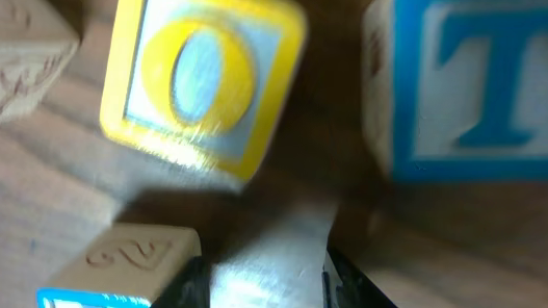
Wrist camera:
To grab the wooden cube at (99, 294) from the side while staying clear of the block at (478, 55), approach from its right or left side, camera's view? left
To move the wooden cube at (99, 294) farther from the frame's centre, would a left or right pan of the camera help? right
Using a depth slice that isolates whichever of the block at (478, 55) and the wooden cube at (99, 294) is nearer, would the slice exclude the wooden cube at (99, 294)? yes
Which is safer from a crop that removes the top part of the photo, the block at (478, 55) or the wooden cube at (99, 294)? the wooden cube
